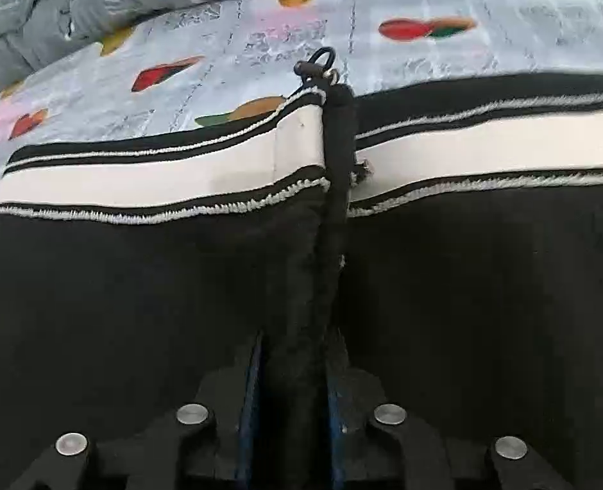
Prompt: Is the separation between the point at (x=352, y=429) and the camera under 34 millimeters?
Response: no

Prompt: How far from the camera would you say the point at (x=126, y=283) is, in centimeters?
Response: 15.4

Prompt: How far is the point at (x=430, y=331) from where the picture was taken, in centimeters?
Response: 11.9

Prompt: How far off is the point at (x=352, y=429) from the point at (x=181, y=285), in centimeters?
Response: 9.2

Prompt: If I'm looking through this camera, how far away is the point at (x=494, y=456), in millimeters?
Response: 64

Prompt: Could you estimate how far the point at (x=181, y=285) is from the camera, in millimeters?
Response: 145

